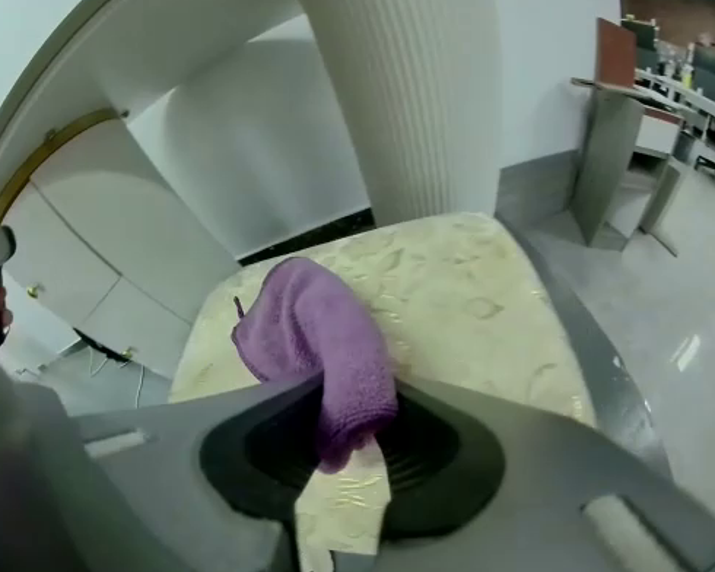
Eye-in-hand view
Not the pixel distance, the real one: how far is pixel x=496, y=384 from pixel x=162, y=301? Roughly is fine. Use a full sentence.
The distance of pixel x=496, y=384 from pixel x=162, y=301 is about 505mm.
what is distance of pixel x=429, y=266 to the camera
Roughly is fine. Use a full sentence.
Pixel x=429, y=266 is at a depth of 161mm.
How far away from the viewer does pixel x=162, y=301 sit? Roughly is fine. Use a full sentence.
The z-distance from the camera to pixel x=162, y=301 is 339mm.
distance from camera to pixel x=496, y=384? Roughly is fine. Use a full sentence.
Pixel x=496, y=384 has a depth from the camera of 104mm.
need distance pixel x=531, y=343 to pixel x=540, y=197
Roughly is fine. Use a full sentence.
The direct distance between pixel x=531, y=343 and pixel x=540, y=197 works out to 1238mm.
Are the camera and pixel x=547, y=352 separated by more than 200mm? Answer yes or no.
no
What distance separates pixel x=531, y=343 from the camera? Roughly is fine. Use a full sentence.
In camera coordinates, pixel x=531, y=343 has a depth of 109mm.
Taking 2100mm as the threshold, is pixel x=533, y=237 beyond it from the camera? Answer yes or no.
no
